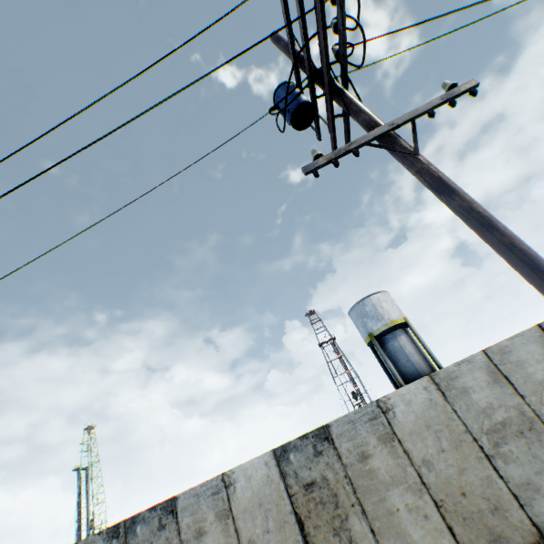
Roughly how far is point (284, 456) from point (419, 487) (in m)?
2.57

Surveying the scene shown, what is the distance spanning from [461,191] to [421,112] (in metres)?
1.29

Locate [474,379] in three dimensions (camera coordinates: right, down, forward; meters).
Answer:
(4.08, 2.18, 5.89)

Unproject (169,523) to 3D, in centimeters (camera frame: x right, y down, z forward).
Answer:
(-218, 534, 604)

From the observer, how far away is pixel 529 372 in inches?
224

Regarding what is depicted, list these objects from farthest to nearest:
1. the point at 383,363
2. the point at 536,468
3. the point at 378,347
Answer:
the point at 383,363, the point at 378,347, the point at 536,468

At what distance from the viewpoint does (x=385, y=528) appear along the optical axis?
513 centimetres

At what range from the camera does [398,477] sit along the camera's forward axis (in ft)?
17.8

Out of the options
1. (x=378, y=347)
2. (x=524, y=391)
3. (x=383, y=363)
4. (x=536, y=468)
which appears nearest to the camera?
(x=536, y=468)

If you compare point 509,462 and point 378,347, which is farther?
point 378,347

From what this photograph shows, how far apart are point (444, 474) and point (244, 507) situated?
12.9 feet

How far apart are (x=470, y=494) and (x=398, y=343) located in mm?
19456

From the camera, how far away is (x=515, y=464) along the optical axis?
511 centimetres

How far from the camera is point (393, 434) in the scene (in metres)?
5.79

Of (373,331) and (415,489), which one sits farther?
(373,331)

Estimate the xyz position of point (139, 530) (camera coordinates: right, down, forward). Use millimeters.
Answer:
(-2857, 5575, 6123)

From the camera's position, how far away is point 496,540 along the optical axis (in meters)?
4.72

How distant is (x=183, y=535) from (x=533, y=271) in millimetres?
7558

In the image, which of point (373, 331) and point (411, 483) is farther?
point (373, 331)

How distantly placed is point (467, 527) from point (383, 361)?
20592 millimetres

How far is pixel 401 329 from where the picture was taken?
2392cm

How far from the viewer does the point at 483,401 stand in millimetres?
5673

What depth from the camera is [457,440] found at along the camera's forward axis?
5479 mm
